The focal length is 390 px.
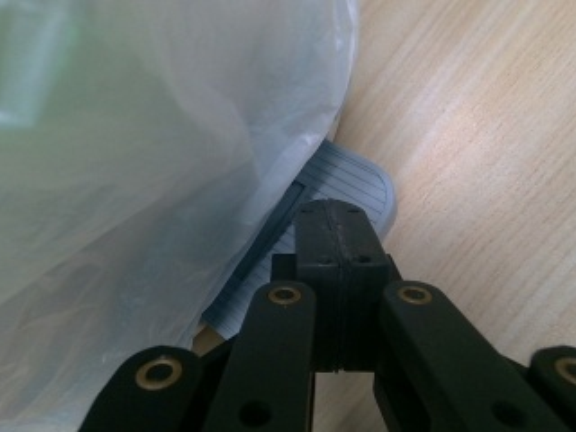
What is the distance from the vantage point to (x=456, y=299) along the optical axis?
0.105m

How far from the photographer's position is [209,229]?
0.293 ft

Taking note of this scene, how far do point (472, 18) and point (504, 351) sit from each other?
0.114 metres

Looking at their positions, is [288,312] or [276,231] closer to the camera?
[288,312]

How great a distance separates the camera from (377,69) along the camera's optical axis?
0.495 feet

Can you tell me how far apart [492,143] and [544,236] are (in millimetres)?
33

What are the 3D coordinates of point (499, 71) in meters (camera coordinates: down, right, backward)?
(-0.047, 0.069, -0.126)

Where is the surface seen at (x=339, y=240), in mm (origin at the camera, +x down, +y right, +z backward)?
(5, 11, -81)

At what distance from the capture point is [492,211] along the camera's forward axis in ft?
0.360

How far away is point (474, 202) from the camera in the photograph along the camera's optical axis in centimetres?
11.3

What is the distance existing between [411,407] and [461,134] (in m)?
0.091

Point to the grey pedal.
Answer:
(359, 180)

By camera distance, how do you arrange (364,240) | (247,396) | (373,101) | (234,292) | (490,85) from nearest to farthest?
(247,396) < (364,240) < (234,292) < (490,85) < (373,101)

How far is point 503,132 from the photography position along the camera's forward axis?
117 mm

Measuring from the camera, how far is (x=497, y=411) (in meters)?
0.046

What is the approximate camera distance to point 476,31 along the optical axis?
0.136 m

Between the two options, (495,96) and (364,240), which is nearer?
(364,240)

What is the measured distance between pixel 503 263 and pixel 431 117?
0.179 feet
